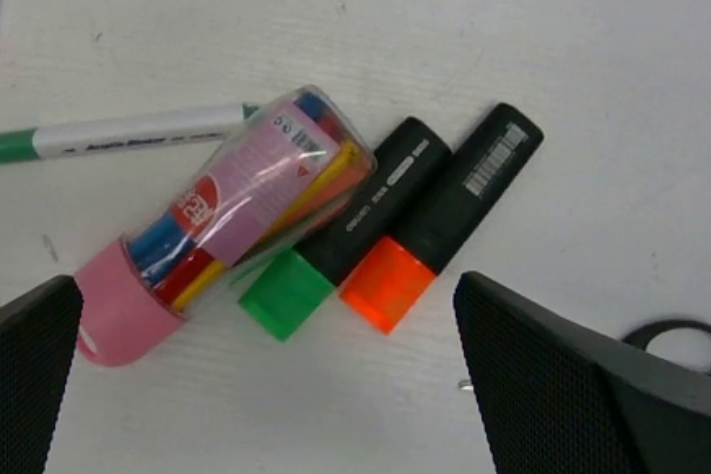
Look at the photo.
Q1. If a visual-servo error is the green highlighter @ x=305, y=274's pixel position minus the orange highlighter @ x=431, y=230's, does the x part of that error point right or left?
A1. left

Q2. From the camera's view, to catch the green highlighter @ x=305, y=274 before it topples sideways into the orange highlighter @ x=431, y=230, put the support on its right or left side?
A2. right

